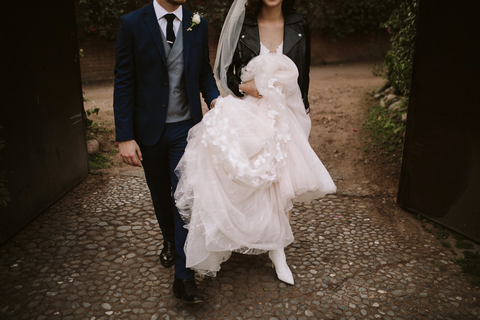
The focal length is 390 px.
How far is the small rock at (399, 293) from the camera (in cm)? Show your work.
Edges: (391, 293), (405, 293)
Actual size ≈ 10.7 cm
Apparent size = 405 - 391 = 14 px
Depth = focal length * actual size / apparent size = 390 * 10.7 / 14 = 298.1 cm
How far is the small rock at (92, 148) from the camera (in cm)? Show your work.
Edges: (92, 139), (92, 154)
Actual size ≈ 23.5 cm
Apparent size = 154 - 139 = 15 px
Depth = focal length * actual size / apparent size = 390 * 23.5 / 15 = 611.0 cm
